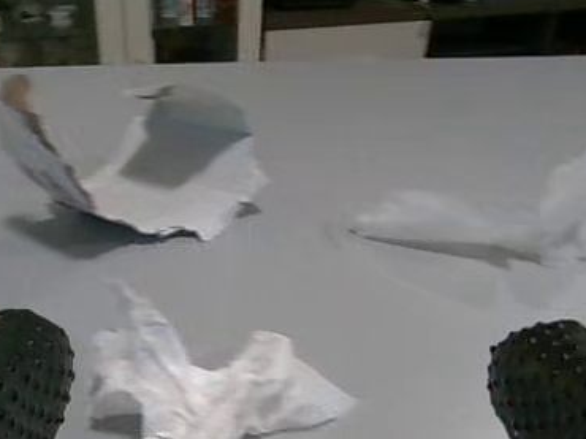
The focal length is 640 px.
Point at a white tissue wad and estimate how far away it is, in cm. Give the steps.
Pixel: (198, 412)
Edges: (95, 361), (311, 426)
Size in the image = √((311 - 95)² + (426 - 361)²) = 226 px
Physical size ≈ 8.5 cm
Depth = focal length · physical size / size in the image = 640 · 8.5 / 226 = 24.1 cm
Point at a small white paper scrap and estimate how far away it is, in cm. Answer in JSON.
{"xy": [181, 171], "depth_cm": 42.2}
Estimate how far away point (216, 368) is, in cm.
26.9
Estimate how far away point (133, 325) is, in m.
0.235
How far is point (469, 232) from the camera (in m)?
0.358
